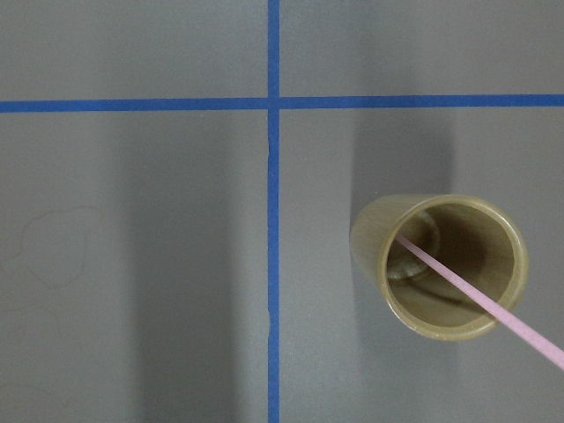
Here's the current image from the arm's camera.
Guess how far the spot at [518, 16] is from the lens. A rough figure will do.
340 millimeters
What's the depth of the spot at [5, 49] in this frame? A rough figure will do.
357 millimeters
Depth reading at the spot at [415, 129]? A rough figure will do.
348 millimeters
